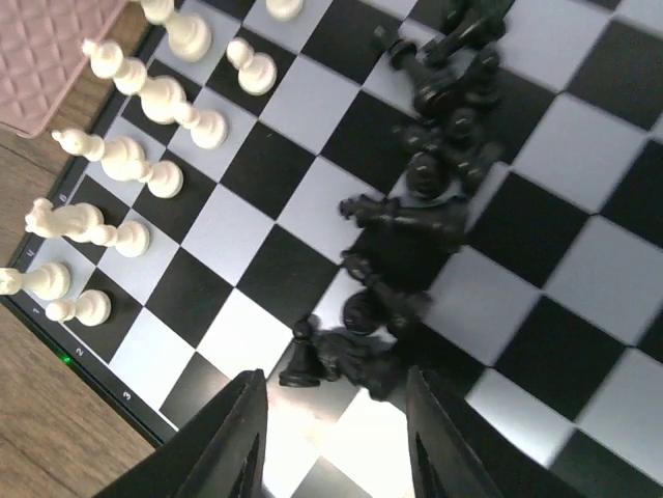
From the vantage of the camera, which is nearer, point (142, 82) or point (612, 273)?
point (612, 273)

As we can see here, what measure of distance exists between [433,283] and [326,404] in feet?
0.199

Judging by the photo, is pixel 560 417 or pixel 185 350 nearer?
pixel 560 417

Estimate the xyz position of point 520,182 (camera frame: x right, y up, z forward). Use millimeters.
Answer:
(68, 24, 142)

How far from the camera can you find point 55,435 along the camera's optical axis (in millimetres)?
201

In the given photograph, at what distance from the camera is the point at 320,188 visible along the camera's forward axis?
6.30 inches

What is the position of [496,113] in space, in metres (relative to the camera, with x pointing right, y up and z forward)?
(0.061, 0.049, 0.146)

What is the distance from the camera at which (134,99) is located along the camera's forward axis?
0.608 ft

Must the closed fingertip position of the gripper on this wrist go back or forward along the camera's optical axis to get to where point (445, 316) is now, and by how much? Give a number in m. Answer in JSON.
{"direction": "forward", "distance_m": 0.050}

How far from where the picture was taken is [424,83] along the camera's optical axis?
13.7 cm

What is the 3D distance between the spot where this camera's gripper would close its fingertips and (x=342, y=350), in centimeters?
5.0

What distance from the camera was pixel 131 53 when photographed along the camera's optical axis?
7.46 inches

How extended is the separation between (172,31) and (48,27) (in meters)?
0.074

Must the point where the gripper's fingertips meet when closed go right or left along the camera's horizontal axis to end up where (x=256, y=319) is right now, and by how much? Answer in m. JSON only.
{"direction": "left", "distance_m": 0.031}

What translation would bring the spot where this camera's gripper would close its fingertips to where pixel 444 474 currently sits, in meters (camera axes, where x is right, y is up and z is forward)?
(0.019, -0.006, -0.024)

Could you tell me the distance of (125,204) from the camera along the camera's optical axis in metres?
0.182

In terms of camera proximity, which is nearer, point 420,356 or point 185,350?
point 420,356

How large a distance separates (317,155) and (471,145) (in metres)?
0.059

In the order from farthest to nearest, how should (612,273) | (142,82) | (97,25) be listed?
(97,25), (142,82), (612,273)

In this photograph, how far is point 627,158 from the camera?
5.31 inches

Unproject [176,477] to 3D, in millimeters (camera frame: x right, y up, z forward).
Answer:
(-20, -30, 53)

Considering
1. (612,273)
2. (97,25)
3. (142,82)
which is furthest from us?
(97,25)

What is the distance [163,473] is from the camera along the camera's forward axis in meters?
0.053

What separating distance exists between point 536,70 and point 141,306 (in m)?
0.183

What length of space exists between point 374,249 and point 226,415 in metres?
0.095

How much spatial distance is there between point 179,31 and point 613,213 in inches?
7.03

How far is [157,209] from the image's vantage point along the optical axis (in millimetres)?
178
